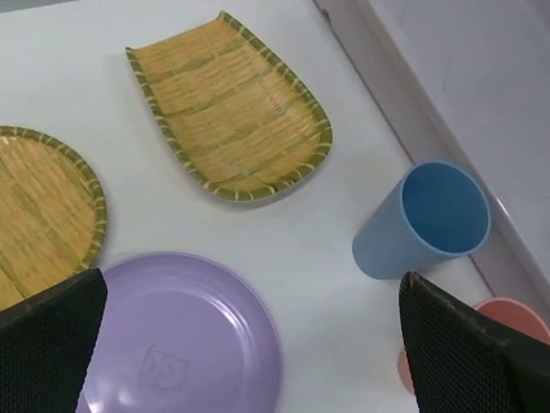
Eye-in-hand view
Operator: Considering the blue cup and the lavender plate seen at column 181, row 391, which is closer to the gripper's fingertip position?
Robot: lavender plate
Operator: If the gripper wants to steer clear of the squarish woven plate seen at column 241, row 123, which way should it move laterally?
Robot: right
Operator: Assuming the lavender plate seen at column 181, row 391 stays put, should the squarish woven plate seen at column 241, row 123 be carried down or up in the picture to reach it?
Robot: down
